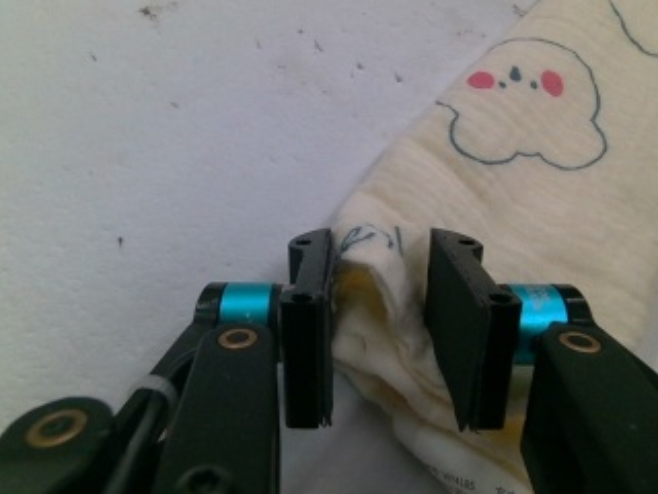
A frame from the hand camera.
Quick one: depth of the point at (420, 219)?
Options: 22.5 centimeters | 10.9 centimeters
10.9 centimeters
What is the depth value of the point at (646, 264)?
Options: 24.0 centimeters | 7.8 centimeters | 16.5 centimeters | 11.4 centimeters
11.4 centimeters
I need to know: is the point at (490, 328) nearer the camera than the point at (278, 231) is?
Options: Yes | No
Yes
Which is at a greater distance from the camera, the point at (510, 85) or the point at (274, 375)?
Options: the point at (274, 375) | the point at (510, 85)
the point at (510, 85)
